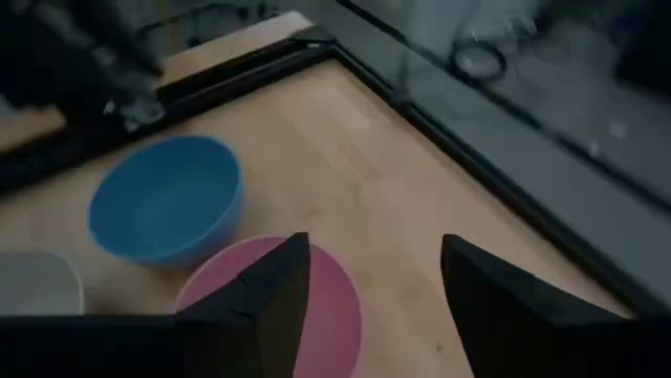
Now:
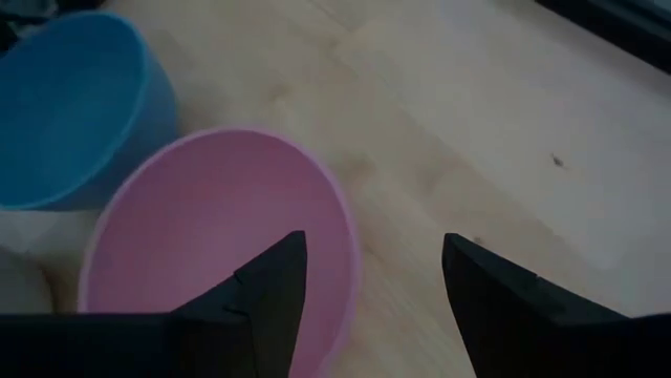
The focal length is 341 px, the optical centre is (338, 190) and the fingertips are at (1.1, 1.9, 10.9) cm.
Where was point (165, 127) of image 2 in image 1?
[232, 226]
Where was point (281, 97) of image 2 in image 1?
[316, 216]
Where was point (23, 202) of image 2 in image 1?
[122, 252]
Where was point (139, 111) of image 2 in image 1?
[230, 209]
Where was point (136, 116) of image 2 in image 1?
[227, 212]
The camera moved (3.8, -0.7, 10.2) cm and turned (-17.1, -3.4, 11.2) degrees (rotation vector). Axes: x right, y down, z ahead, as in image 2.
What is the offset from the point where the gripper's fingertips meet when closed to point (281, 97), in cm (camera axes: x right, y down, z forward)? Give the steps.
Same point in image 1: (316, 216)
Lens distortion: small
Corrected for the turn = (316, 216) rotated by (17.1, 3.4, -11.2) degrees = (331, 115)
Parallax in x = 331 - 281 = 50 px
Pixels from centre = 331 - 338 = -7 px
Depth = (focal length · move right - pixels from centre · move ahead) / parallax = (341 · 3.8 - (-7) · 10.2) / 50 = (1295.8 - (-71.4)) / 50 = 1367.2 / 50 = 27.3 cm
Right of the camera = (x - centre x) · depth / focal length = (281 - 338) · 27.3 / 341 = -4.6 cm
Down from the camera = (y - centre y) · depth / focal length = (97 - 190) · 27.3 / 341 = -7.4 cm
From the fingertips = (right, down, depth) - fingertips = (-4.6, -7.4, 27.3) - (1.1, 1.9, 10.9) = (-5.7, -9.3, 16.4) cm
Between the fingers? no
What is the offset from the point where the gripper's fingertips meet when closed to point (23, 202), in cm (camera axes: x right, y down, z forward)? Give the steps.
Same point in image 1: (122, 252)
Lens distortion: small
Corrected for the turn = (122, 252) rotated by (17.1, 3.4, -11.2) degrees = (160, 186)
Parallax in x = 160 - 23 = 137 px
Pixels from centre = 160 - 338 = -178 px
Depth = (focal length · move right - pixels from centre · move ahead) / parallax = (341 · 3.8 - (-178) · 10.2) / 137 = (1295.8 - (-1815.6)) / 137 = 3111.4 / 137 = 22.7 cm
Right of the camera ≈ -21.3 cm
Down from the camera ≈ 0.8 cm
From the fingertips = (right, down, depth) - fingertips = (-21.3, 0.8, 22.7) - (1.1, 1.9, 10.9) = (-22.4, -1.1, 11.8) cm
Between the fingers? no
